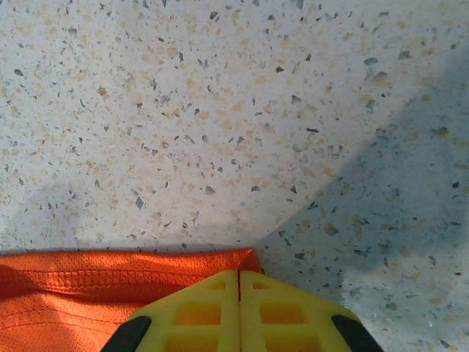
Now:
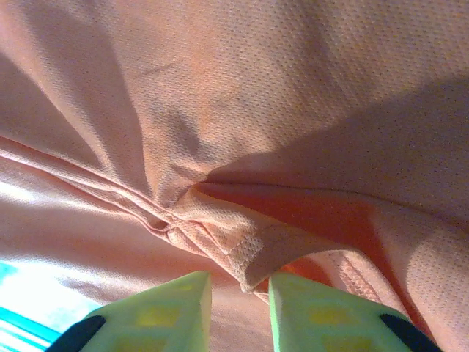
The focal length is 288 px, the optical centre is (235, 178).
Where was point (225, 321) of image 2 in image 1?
out of view
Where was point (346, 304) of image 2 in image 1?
on the gripper
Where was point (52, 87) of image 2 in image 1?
out of view
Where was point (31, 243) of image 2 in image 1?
out of view
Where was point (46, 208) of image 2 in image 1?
out of view
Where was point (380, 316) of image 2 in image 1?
on the gripper
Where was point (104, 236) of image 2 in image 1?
out of view
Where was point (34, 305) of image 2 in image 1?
out of view
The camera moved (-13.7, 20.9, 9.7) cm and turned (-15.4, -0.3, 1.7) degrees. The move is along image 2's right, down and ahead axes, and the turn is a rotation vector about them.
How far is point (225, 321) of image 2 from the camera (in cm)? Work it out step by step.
Same point in image 1: out of view, so can't triangulate
Depth by eye ~ 18.6 cm
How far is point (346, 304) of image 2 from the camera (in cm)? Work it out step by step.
Same point in image 1: it moves with the camera, so can't triangulate
Depth by eye ~ 6.8 cm
